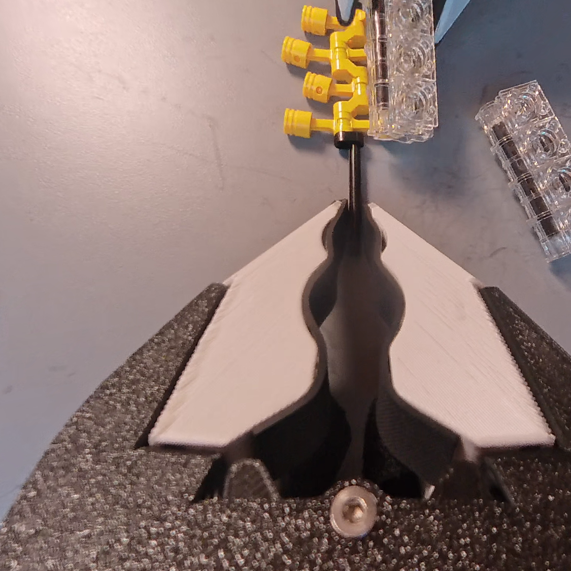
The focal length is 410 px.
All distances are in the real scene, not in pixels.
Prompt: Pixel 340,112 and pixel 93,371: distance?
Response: 123 millimetres.

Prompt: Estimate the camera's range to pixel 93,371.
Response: 150 millimetres.

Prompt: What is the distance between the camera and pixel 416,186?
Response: 150 millimetres.

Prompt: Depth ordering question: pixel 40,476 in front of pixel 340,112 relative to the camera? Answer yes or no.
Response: Yes.

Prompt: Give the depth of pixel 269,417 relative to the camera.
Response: 71 millimetres.

